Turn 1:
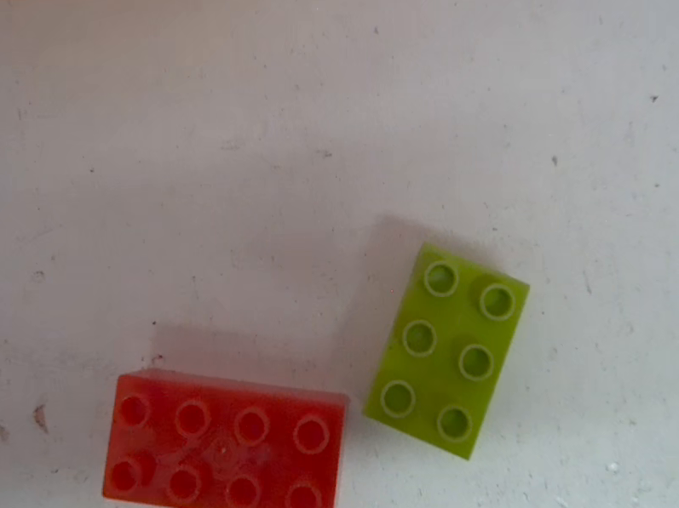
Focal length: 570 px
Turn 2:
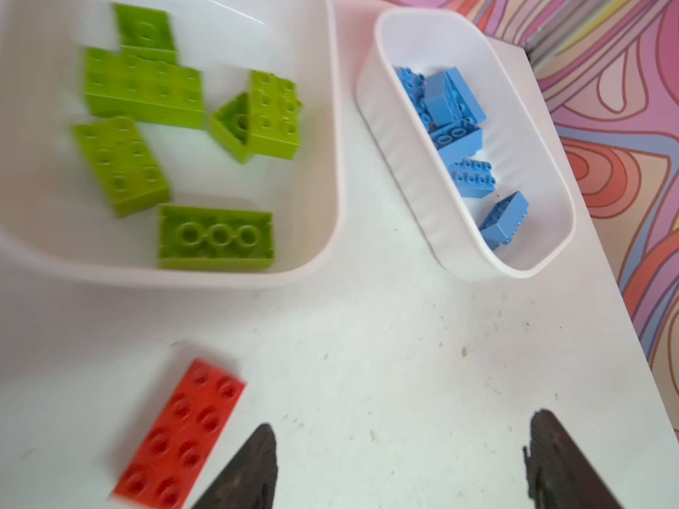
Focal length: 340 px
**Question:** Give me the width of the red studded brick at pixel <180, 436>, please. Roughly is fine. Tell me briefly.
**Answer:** 31 millimeters

